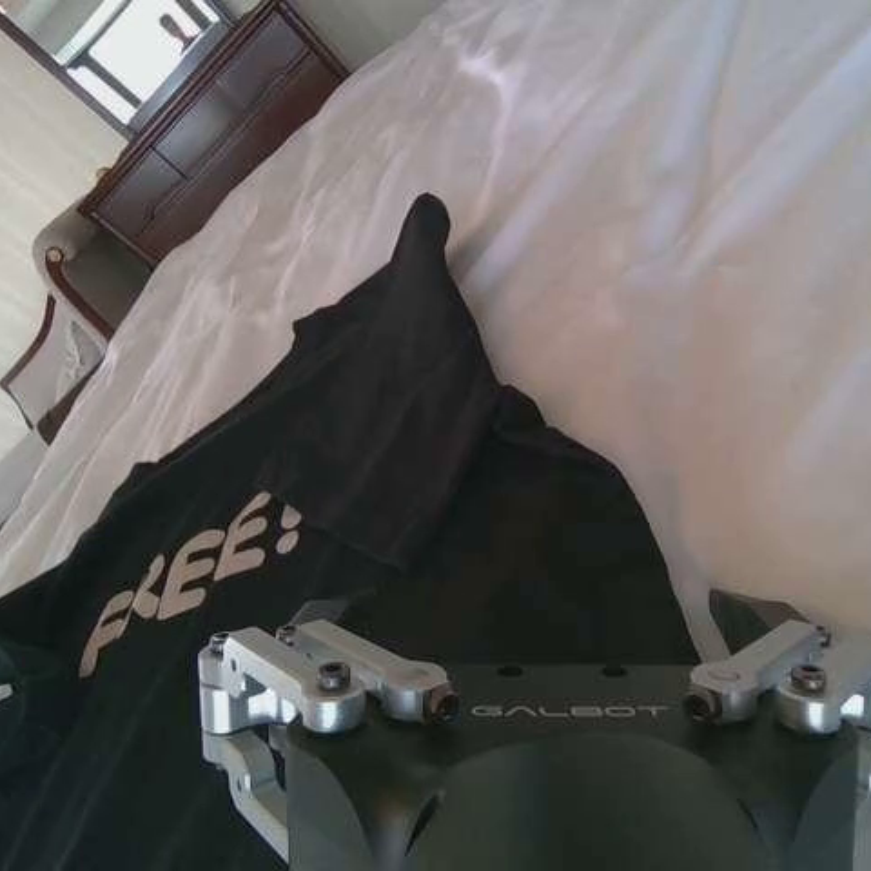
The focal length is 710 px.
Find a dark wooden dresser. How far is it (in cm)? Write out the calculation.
Position in the image: (271, 73)
Edge pixels: (116, 235), (312, 30)
Size in pixels = sqrt((312 - 116)^2 + (235 - 30)^2) = 284 px
Actual size: about 109.4 cm
Distance from the camera = focal length * actual size / size in pixels = 710 * 109.4 / 284 = 273.5 cm
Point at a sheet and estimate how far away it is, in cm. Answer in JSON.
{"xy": [775, 245], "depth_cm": 25.5}
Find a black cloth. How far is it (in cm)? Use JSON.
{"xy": [392, 481], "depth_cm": 32.2}
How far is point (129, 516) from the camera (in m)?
0.484
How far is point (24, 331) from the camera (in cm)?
330.1
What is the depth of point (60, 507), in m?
0.723
